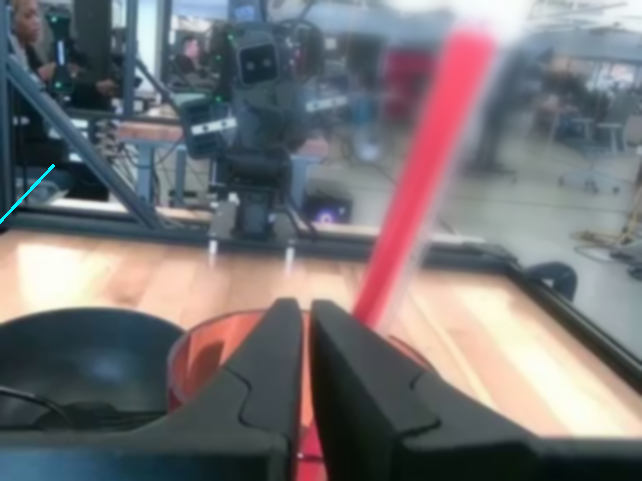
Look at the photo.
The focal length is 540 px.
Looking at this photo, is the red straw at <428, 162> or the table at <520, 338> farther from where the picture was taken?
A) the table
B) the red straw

A

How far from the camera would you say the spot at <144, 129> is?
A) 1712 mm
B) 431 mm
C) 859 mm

A

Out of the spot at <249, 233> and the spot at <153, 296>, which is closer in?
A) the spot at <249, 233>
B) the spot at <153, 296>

B

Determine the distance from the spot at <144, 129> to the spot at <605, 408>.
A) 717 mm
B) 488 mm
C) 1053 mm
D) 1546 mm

D

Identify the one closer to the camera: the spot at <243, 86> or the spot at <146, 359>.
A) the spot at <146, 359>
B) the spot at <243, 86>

A

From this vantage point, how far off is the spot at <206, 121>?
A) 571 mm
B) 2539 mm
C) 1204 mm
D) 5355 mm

A

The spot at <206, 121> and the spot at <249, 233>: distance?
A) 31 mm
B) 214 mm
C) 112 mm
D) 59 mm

B

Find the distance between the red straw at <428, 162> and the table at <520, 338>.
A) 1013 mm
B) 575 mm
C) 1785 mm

B

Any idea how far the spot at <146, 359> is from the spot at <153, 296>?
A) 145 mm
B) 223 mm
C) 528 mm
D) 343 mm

B

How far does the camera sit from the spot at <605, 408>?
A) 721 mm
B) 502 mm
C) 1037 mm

B

